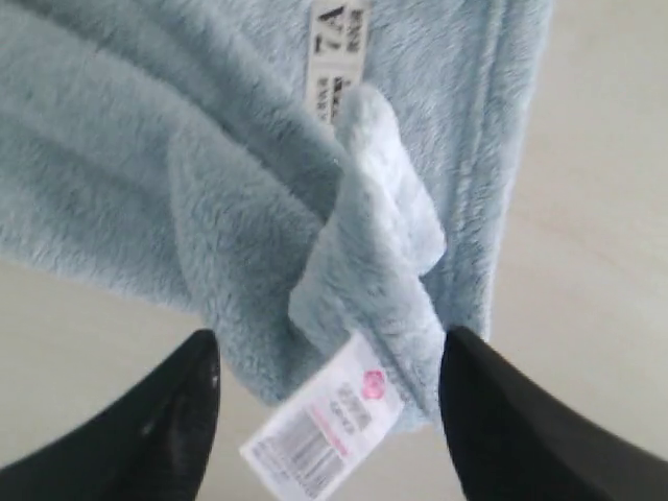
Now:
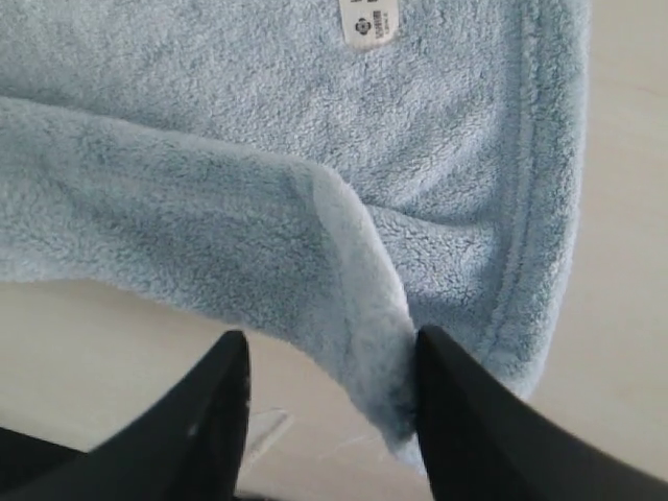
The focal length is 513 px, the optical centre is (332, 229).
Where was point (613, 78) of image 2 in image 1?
[532, 211]
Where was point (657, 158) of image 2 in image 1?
[557, 280]
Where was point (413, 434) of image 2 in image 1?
on the gripper
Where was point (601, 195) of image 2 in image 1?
[507, 304]
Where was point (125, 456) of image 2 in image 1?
on the gripper
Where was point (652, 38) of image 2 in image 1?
[571, 183]
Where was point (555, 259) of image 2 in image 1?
hidden
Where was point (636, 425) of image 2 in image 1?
hidden
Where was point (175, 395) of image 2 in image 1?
on the gripper
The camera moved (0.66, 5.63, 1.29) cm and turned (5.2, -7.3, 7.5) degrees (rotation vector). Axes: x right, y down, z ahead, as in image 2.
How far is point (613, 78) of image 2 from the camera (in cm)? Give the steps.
In image 1: (532, 211)
Lens distortion: small
Without the rotation = (532, 211) rotated by (-5.2, 7.3, -7.5) degrees = (610, 226)
Disparity in y = 226 - 78 = 148 px
Pixels from centre = 226 - 229 = -3 px
Depth = (focal length × move down - pixels from centre × move ahead) / disparity = (513 × 5.63 - (-3) × 1.29) / 148 = (2888.19 - (-3.87)) / 148 = 2892.06 / 148 = 19.5 cm
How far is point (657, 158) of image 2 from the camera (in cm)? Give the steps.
In image 1: (557, 280)
Lens distortion: small
Without the rotation = (557, 280) rotated by (-5.2, 7.3, -7.5) degrees = (651, 296)
Disparity in y = 296 - 158 = 138 px
Pixels from centre = 296 - 229 = 67 px
Depth = (focal length × move down - pixels from centre × move ahead) / disparity = (513 × 5.63 - 67 × 1.29) / 138 = (2888.19 - 86.43) / 138 = 2801.76 / 138 = 20.3 cm
